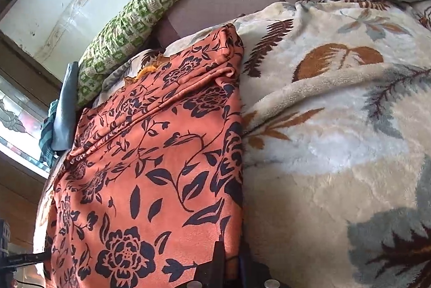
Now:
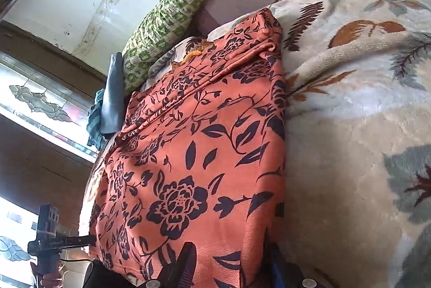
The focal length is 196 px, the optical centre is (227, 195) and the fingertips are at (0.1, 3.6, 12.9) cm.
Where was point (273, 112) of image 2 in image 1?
[230, 172]
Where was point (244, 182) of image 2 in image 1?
[193, 246]
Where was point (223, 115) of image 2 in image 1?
[170, 158]
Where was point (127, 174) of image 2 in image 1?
[73, 212]
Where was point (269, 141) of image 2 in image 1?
[220, 201]
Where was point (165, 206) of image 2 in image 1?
[112, 258]
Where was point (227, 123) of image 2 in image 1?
[173, 168]
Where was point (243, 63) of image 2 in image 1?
[196, 89]
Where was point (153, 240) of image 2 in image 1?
out of view
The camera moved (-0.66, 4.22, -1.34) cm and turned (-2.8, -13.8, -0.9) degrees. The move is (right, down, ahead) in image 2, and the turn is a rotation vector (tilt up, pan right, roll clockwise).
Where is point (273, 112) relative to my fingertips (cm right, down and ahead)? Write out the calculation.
Same point in image 1: (230, 172)
Lens distortion: too large to triangulate
Estimated depth ≈ 15.9 cm
Right of the camera ≈ 4.0 cm
Down from the camera ≈ -7.3 cm
From the fingertips = (right, down, depth) − fingertips = (4.0, -7.3, 15.9) − (0.1, 3.6, 12.9) = (3.9, -10.9, 3.0) cm
Is that point where the fingertips would close? no
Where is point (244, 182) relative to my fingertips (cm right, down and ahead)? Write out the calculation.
Same point in image 1: (193, 246)
Lens distortion: small
Corrected for the turn = (193, 246) rotated by (2.8, 13.8, 0.9) degrees = (240, 235)
Shift in y = 235 − 182 = 53 px
Pixels from centre = 235 − 195 = 40 px
Depth = (focal length × move down − pixels from centre × move ahead) ÷ shift = (196 × 4.22 − 40 × (-1.34)) ÷ 53 = (827.12 − (-53.6)) ÷ 53 = 880.72 ÷ 53 = 16.6 cm
Right of the camera = (x − centre x) × depth ÷ focal length = (244 − 227) × 16.6 ÷ 196 = 1.4 cm
Down from the camera = (y − centre y) × depth ÷ focal length = (182 − 195) × 16.6 ÷ 196 = -1.1 cm
From the fingertips = (right, down, depth) − fingertips = (1.4, -1.1, 16.6) − (0.1, 3.6, 12.9) = (1.3, -4.7, 3.7) cm
Is that point where the fingertips would close? no
